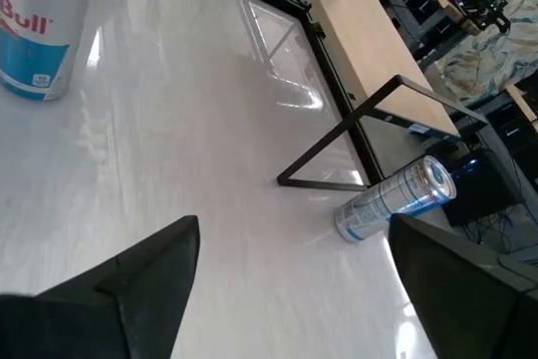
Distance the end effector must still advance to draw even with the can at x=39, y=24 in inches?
5.6 inches
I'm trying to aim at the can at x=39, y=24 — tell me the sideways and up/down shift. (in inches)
left by 6.4 inches; up by 3.0 inches
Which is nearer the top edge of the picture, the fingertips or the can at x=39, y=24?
the can at x=39, y=24
